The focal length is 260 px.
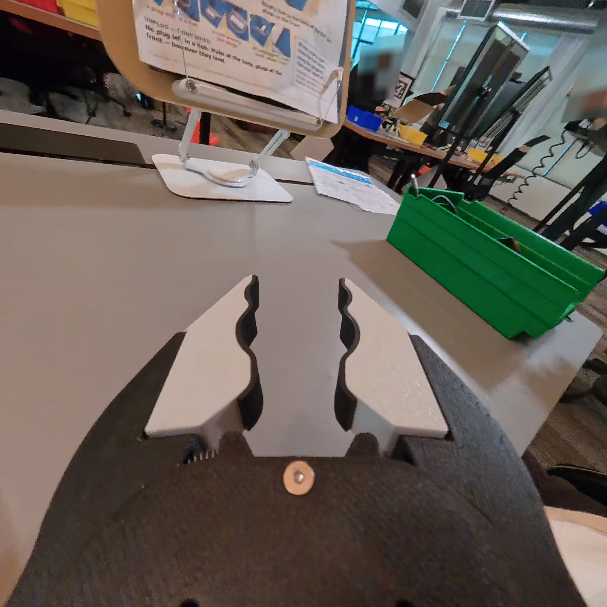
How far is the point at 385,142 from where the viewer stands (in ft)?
7.144

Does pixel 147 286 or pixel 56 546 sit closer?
pixel 56 546

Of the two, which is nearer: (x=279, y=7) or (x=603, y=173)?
(x=279, y=7)

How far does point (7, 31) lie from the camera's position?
1042mm

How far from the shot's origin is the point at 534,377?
32.7cm

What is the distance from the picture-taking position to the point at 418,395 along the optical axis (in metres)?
0.071

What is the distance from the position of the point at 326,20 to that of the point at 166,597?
55.6cm

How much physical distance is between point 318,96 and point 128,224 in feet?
1.091

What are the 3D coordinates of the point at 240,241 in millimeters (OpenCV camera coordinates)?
(-87, -86, 352)

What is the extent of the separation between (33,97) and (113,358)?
2423mm

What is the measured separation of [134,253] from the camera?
0.274m

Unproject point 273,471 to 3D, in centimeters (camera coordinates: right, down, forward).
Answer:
(-0.6, 3.3, 5.1)

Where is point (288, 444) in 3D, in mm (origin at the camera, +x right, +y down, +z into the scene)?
(-11, 99, 183)

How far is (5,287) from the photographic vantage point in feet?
0.666

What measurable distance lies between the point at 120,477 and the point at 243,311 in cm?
6.1

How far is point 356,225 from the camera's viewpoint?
1.714 ft

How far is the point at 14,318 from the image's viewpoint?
18.8 centimetres

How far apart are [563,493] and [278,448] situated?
334 millimetres

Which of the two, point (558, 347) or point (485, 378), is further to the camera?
point (558, 347)

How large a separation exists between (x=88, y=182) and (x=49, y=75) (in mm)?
1990

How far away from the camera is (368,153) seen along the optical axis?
259.1cm

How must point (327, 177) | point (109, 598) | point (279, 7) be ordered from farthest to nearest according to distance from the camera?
point (327, 177)
point (279, 7)
point (109, 598)

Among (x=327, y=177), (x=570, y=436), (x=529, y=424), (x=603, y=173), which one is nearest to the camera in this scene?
(x=529, y=424)
